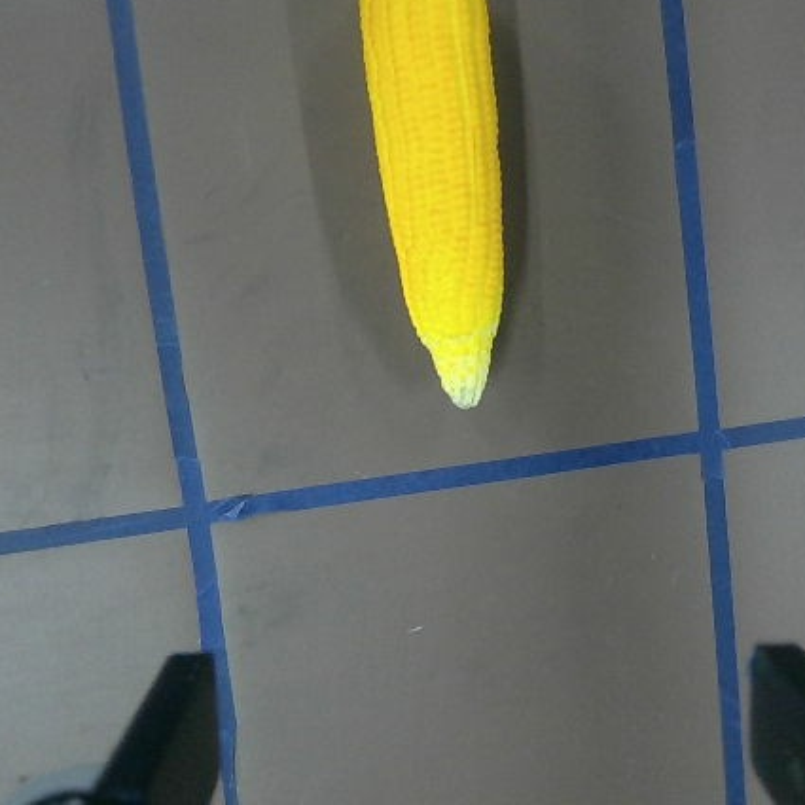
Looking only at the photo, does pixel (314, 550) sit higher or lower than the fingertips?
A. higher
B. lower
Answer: A
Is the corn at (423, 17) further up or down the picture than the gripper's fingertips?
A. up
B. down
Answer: A
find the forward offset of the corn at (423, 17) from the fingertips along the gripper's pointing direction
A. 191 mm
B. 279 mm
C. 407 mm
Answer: A
